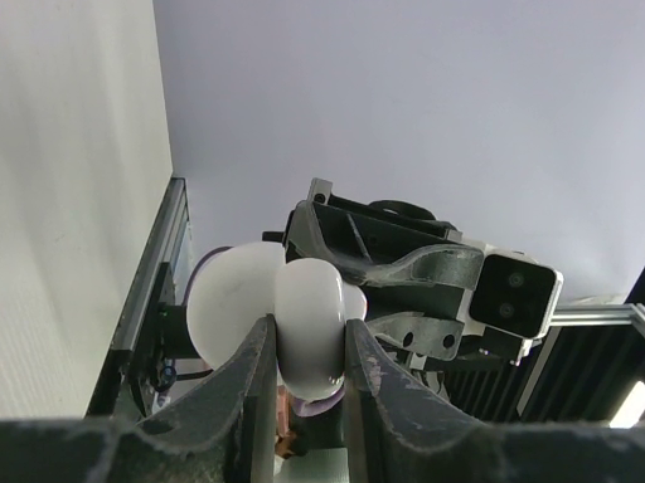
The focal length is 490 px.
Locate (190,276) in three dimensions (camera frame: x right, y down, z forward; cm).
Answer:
(-22.3, 5.9, 83.2)

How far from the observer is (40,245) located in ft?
0.958

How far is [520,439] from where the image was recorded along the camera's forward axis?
37mm

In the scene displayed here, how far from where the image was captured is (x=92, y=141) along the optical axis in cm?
38.3

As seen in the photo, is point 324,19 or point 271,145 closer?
point 324,19

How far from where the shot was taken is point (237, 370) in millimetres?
98

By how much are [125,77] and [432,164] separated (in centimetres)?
51.2

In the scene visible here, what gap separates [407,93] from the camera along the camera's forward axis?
75.3 centimetres

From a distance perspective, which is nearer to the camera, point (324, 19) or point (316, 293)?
point (316, 293)

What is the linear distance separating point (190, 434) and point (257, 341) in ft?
0.166

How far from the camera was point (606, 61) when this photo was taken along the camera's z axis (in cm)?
75.4

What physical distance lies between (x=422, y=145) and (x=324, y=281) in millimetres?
702

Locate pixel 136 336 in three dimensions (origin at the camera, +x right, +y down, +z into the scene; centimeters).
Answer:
(-17.9, 9.2, 46.8)

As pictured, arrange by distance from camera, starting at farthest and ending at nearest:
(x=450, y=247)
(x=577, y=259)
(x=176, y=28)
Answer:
(x=577, y=259), (x=176, y=28), (x=450, y=247)

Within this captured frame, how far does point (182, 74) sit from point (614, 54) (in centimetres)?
64.5

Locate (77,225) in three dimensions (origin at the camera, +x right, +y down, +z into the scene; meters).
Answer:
(-0.176, -0.011, 0.351)

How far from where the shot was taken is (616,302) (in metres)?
1.055

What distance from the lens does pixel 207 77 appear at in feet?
2.333

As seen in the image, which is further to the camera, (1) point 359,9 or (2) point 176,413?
(1) point 359,9

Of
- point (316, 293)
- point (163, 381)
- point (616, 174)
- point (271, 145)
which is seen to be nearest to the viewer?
point (316, 293)

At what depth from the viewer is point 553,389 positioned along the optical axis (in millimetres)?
3139

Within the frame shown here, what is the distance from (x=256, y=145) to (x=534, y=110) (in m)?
0.446

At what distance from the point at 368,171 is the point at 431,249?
60.4 cm
